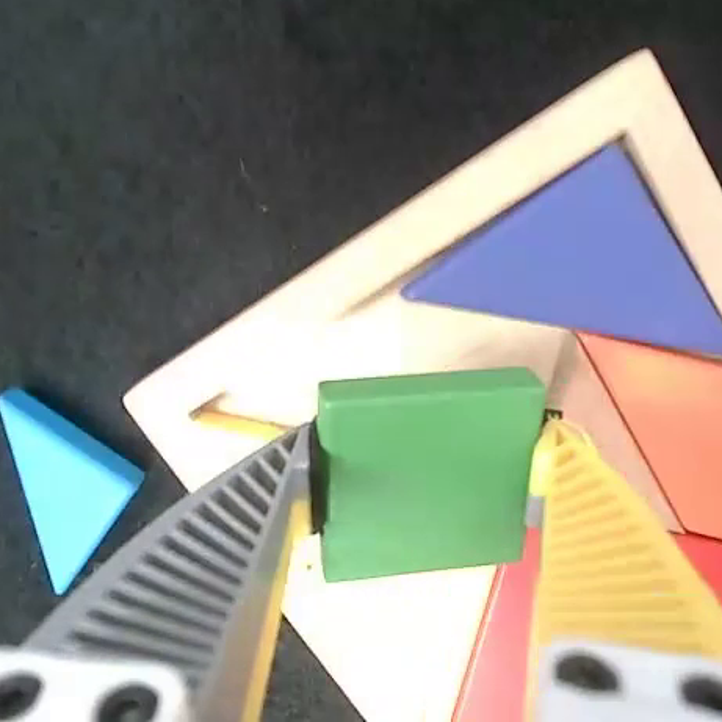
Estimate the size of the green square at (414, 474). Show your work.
Physical size ~ 3.6 cm
Edge pixels: (326, 481), (529, 466)
Size in the image = sqrt((529 - 326)**2 + (481 - 466)**2) = 204 px
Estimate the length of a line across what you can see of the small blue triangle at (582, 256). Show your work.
Physical size ~ 3.4 cm
Edge pixels: (570, 325), (603, 148)
Size in the image = sqrt((603 - 570)**2 + (325 - 148)**2) = 180 px
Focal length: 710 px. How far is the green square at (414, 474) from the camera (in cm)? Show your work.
Distance = focal length * physical size / size in the image = 710 * 3.6 / 204 = 12.5 cm
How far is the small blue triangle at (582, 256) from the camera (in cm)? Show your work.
Distance = focal length * physical size / size in the image = 710 * 3.4 / 180 = 13.4 cm
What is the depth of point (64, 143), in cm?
14.0
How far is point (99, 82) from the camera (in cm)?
13.7
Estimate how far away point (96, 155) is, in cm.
14.1
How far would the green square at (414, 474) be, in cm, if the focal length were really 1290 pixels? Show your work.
Distance = focal length * physical size / size in the image = 1290 * 3.6 / 204 = 22.8 cm
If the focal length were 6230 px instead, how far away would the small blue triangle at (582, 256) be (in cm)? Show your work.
Distance = focal length * physical size / size in the image = 6230 * 3.4 / 180 = 117.7 cm
